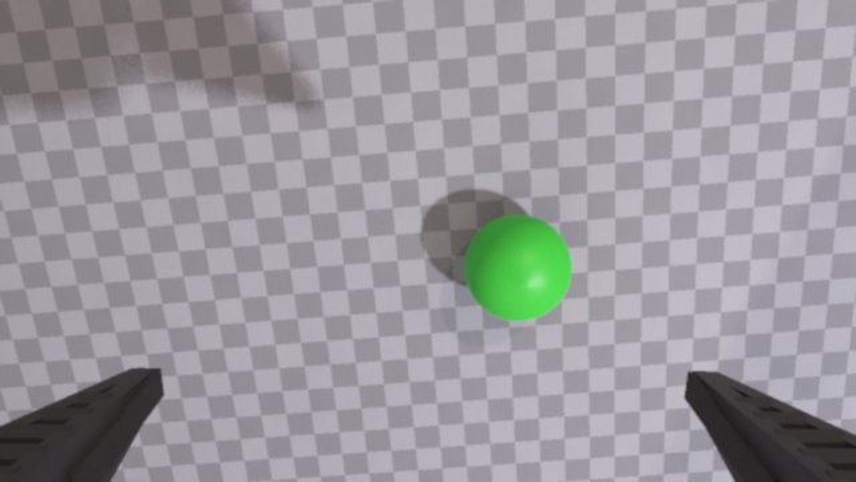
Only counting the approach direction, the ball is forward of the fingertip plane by 10.0 centimeters.
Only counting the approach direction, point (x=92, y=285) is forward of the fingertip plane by 13.8 centimeters.
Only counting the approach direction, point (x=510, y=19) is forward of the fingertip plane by 14.1 centimeters.
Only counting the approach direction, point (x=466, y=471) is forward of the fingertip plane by 13.6 centimeters.
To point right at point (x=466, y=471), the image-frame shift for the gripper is down.
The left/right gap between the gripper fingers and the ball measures 3.2 centimeters right.
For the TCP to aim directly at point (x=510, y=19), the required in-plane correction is 3.1 centimeters right and 6.9 centimeters up.
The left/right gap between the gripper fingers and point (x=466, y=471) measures 1.8 centimeters right.
